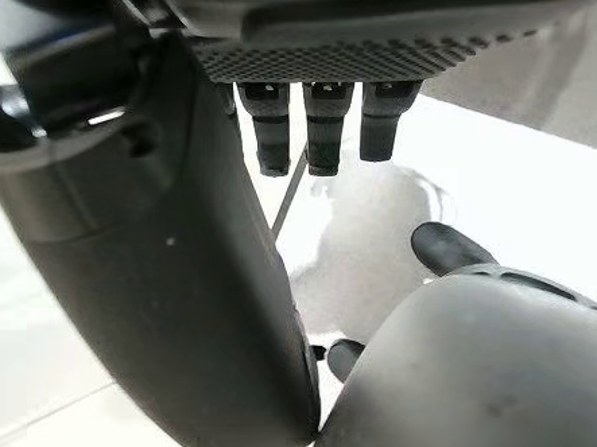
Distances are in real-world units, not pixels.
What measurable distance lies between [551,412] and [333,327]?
0.646 m

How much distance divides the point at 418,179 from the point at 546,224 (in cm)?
19.2

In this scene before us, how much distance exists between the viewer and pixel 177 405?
71mm

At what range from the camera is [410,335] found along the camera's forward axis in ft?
0.327

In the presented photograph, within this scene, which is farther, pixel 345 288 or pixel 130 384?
pixel 345 288

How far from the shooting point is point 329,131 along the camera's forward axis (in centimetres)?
17.0

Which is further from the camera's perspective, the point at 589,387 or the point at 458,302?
the point at 458,302

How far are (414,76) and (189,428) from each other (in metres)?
0.091

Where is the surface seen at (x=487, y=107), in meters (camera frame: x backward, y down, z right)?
(-0.621, -0.173, 0.279)

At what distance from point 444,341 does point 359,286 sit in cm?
60.4

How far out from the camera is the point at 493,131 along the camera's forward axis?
621 millimetres

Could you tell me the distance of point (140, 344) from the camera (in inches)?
2.46

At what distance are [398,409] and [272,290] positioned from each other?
0.035m

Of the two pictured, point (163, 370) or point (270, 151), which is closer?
point (163, 370)

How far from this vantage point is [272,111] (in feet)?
0.515

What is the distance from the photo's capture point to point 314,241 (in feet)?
2.287

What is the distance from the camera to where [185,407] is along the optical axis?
7.2 cm

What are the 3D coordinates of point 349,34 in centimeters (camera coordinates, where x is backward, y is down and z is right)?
(-6.8, -3.1, 0.8)

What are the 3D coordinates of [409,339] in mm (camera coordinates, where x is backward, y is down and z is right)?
(-98, 28, 26)

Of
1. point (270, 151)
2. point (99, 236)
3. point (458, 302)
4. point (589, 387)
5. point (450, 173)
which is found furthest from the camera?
point (450, 173)

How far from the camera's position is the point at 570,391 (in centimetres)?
7.4

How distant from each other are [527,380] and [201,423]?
0.062m

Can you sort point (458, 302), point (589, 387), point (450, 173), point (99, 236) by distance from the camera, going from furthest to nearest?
point (450, 173), point (458, 302), point (589, 387), point (99, 236)
